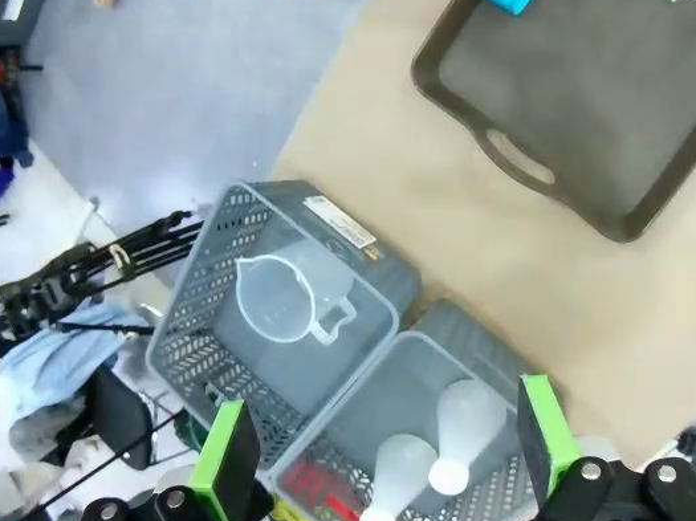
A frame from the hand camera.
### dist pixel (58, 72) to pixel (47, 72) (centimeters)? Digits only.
12.6

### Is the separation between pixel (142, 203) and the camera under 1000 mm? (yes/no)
no

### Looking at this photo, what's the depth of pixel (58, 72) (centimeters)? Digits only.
199.4

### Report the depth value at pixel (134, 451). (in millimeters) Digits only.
1718

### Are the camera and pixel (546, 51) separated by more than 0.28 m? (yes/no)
yes

